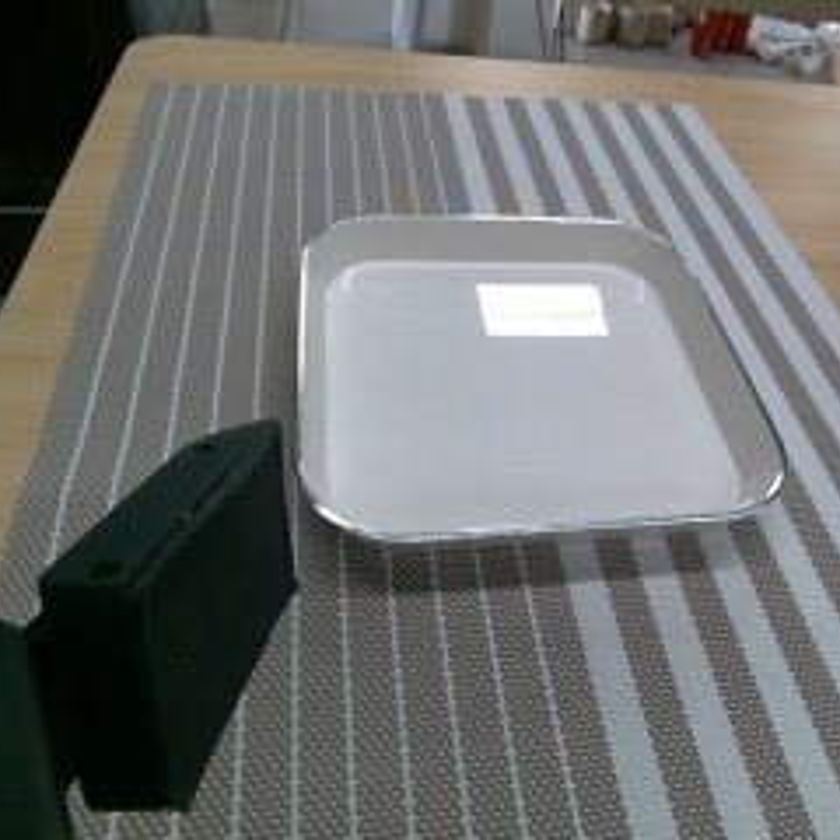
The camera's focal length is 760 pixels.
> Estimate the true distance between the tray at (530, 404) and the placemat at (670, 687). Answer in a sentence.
As the crow flies, the tray at (530, 404) to the placemat at (670, 687) is 4 inches.
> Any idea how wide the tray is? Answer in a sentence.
The tray is roughly 6 inches across.
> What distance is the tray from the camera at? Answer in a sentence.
In this image, the depth of the tray is roughly 10 inches.
